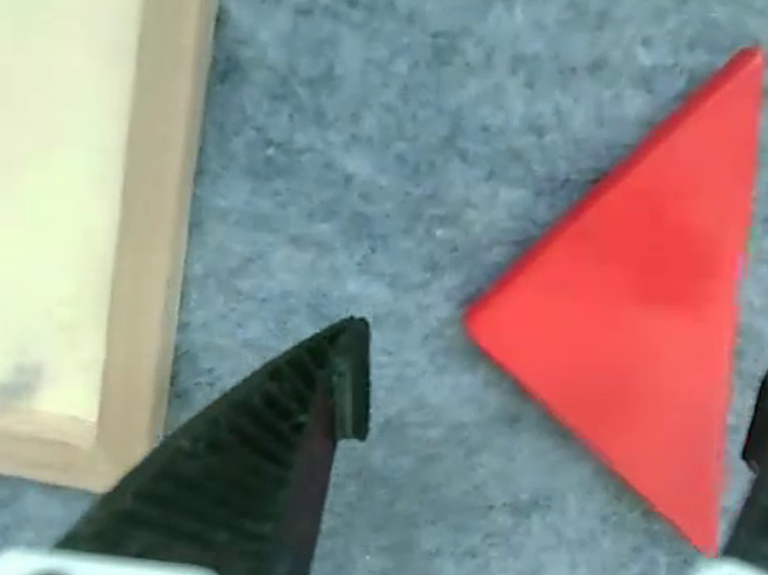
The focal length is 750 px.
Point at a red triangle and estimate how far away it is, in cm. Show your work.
Position in the image: (615, 316)
Opposite edges: (503, 277), (736, 301)
Size in the image = sqrt((736 - 503)^2 + (301 - 277)^2) = 234 px
Physical size ≈ 4.2 cm
Depth = focal length * physical size / size in the image = 750 * 4.2 / 234 = 13.5 cm
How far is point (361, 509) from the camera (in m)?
0.154
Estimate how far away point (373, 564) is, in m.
0.157
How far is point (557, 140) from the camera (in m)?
0.135
